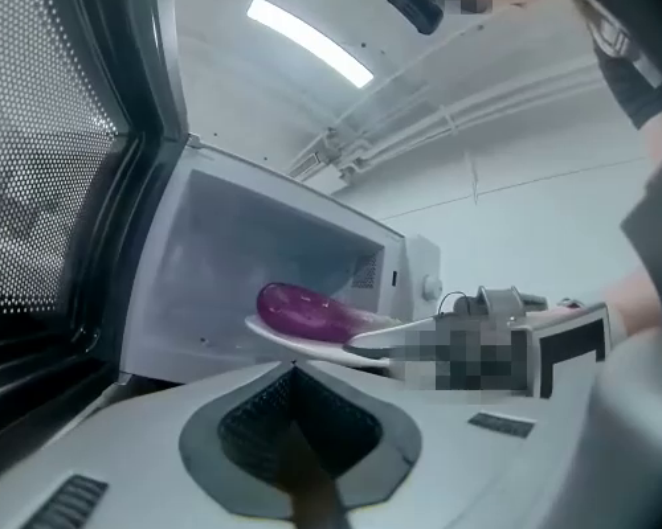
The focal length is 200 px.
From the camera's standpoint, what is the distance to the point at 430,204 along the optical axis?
83.44 inches

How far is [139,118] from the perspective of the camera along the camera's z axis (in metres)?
0.073

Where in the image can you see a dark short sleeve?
(625, 54)

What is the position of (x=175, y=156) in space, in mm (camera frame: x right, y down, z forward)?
(-133, -96, 129)

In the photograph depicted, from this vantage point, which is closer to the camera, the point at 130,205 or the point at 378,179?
the point at 130,205

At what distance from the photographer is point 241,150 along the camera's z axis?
3103 millimetres

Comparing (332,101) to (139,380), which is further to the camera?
(332,101)

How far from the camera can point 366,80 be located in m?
1.399

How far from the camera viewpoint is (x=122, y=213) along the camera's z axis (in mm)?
89

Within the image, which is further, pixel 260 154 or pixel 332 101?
pixel 260 154

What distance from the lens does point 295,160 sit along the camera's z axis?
2.842 metres

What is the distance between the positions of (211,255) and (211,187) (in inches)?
9.41

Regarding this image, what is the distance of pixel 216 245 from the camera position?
37.5 cm

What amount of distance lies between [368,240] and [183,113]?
0.869ft

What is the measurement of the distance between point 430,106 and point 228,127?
301.1 centimetres

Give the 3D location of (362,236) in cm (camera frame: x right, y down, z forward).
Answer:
(4.4, -4.0, 28.3)

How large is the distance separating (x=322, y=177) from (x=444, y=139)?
178.7cm

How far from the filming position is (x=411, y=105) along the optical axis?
1979mm
